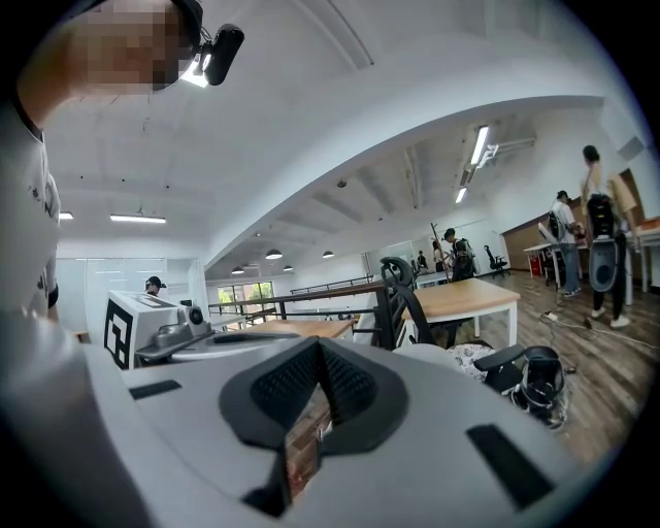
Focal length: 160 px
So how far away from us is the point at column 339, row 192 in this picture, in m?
4.29

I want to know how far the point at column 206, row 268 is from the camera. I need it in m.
3.89

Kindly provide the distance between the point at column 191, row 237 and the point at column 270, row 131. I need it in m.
3.44

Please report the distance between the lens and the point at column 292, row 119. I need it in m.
1.73

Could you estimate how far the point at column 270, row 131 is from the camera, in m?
2.01

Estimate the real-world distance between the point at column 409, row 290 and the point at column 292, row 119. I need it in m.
2.59

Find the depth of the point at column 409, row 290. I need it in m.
0.55

